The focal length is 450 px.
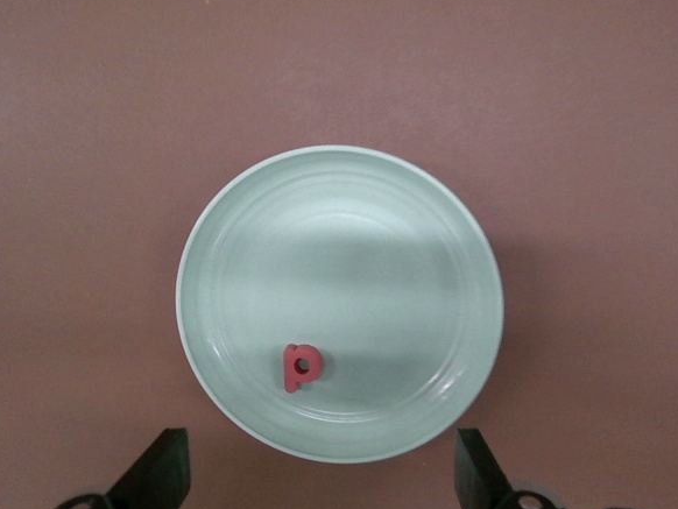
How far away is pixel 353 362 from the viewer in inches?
11.60

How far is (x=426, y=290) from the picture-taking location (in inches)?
11.08

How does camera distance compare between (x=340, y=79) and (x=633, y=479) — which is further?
(x=633, y=479)

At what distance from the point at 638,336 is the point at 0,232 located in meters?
0.43

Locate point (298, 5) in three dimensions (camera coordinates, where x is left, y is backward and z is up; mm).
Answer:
(24, -268, 146)

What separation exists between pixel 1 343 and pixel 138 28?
0.24 m

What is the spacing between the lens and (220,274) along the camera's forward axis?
288 mm

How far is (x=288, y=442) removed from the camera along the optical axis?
0.957ft

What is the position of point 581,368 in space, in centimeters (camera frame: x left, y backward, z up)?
(-15.8, -28.5, -7.4)

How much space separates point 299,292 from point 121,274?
0.12 metres

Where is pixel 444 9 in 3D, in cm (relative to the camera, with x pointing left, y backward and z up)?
(-6.1, -26.0, 14.0)

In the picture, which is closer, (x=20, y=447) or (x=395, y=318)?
(x=395, y=318)

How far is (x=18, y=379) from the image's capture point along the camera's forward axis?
330 millimetres

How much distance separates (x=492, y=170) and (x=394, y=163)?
0.07 m

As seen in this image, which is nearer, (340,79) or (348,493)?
(340,79)

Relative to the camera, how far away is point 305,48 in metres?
0.27

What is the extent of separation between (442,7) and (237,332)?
0.23 m

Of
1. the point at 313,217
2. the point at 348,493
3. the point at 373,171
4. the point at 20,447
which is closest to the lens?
the point at 373,171

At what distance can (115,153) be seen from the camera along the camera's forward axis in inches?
11.62

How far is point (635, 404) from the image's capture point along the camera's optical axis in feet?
0.94

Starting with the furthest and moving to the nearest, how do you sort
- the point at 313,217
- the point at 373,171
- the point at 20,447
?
1. the point at 20,447
2. the point at 313,217
3. the point at 373,171

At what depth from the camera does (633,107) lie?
257 mm
